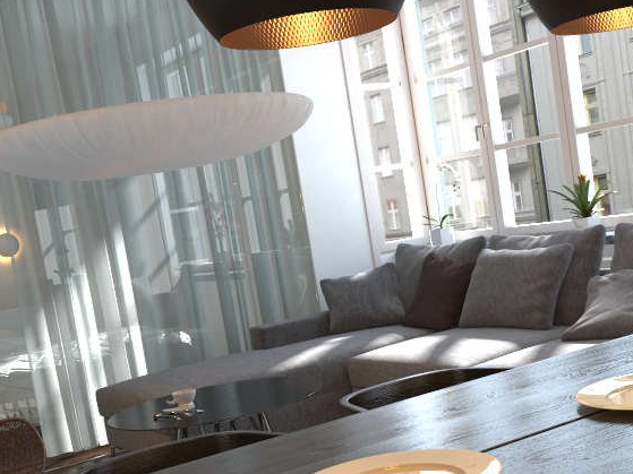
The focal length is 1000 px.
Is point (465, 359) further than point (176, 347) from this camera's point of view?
No

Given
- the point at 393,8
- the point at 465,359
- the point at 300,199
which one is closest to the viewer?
the point at 393,8

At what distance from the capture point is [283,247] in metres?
6.20

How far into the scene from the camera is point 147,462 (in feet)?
7.39

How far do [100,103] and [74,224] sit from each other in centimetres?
69

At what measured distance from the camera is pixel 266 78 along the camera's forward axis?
20.4ft

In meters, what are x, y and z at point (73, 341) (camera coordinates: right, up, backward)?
(-1.32, -0.57, -5.51)

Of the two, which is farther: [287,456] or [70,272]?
[70,272]

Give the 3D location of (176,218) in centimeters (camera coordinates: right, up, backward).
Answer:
(-80, 10, -586)

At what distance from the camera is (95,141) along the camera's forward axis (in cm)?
394

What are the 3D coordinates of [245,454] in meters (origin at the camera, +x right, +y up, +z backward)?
(-0.15, -0.44, -2.02)

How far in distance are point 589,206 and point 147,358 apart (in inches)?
102

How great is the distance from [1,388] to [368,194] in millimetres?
2566

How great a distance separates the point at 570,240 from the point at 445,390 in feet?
8.84

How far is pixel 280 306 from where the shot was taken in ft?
20.2

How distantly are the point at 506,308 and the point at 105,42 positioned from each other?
8.73 feet

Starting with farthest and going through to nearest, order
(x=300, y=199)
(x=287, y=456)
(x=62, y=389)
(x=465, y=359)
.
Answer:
(x=300, y=199)
(x=62, y=389)
(x=465, y=359)
(x=287, y=456)

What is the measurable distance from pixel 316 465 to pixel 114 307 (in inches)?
156

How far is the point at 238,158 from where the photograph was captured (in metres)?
6.09

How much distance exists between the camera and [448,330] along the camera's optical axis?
5.15 m

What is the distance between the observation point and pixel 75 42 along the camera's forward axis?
564 centimetres

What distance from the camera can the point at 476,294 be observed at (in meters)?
5.09

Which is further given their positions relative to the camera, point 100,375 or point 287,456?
point 100,375
